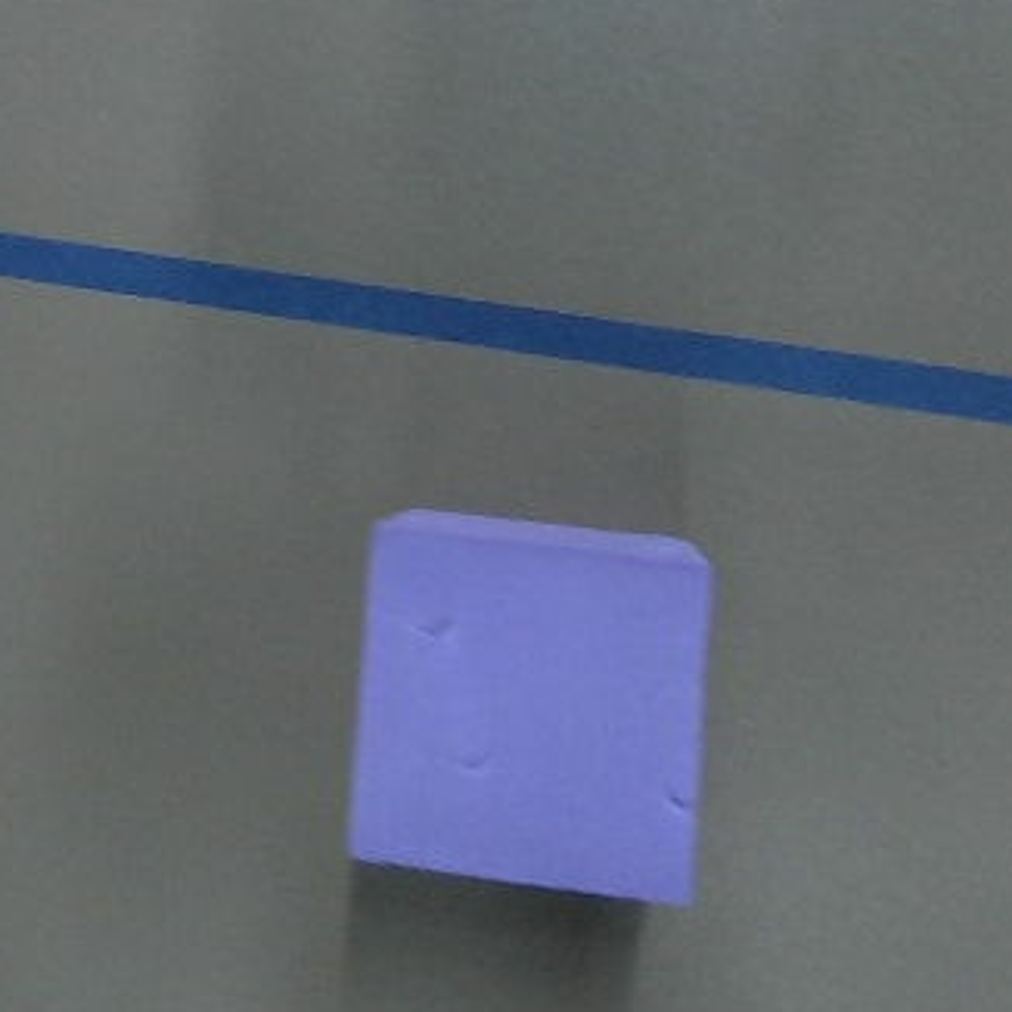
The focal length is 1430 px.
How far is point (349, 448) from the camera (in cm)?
32.2
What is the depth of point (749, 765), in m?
0.312
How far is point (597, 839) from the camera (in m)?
0.256
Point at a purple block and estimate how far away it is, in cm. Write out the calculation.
Position in the image: (529, 650)
Opposite edges: (360, 692), (700, 718)
Size in pixels = sqrt((700 - 360)^2 + (718 - 692)^2) = 341 px
True size: about 6.1 cm
Distance from the camera = focal length * true size / size in pixels = 1430 * 6.1 / 341 = 25.6 cm
